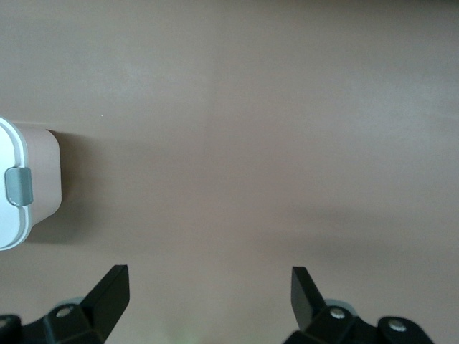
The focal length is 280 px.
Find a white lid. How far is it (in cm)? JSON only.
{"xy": [15, 182], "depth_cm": 44.7}
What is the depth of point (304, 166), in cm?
59.6
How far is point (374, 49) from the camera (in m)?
0.55
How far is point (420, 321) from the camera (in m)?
0.65
